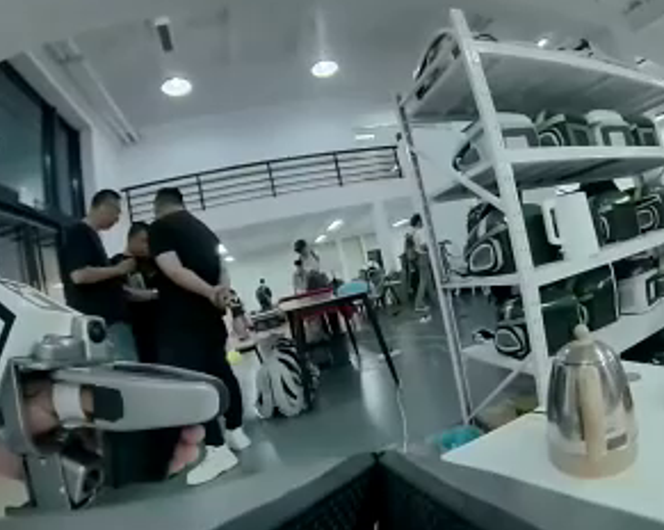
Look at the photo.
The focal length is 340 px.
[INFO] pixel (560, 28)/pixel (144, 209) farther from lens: pixel (144, 209)
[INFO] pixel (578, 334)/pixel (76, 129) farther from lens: pixel (76, 129)
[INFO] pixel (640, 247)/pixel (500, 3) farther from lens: pixel (500, 3)
